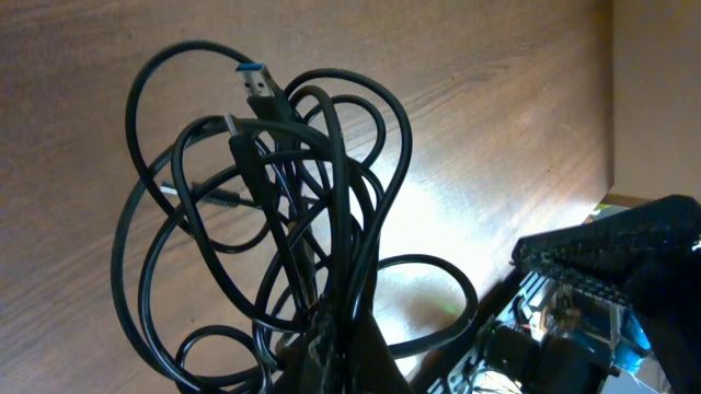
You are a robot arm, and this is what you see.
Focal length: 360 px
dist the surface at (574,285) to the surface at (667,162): 76.6 centimetres
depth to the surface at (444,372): 47.1 centimetres
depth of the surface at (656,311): 17.7 centimetres
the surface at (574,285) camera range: 18.4 centimetres
